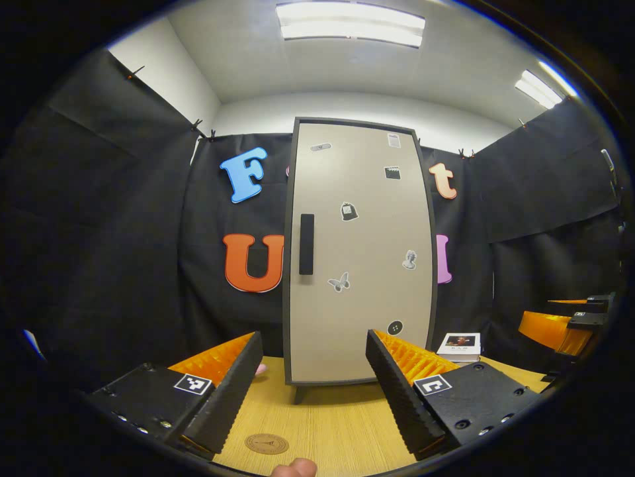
**Question:** From this vantage point, how far off is pixel (477, 307)? Answer in cm. Just the number.
**Answer:** 87.5

**Question:** What is the depth value of pixel (413, 373)? Answer in cm. Just the number.
**Answer:** 7.6

**Question:** Where along the depth axis is pixel (247, 126), counting from the camera? Answer in cm. Just the number.
**Answer:** 147.7

**Question:** Depth to pixel (239, 195), please. Answer in cm. Just the number.
**Answer:** 105.3

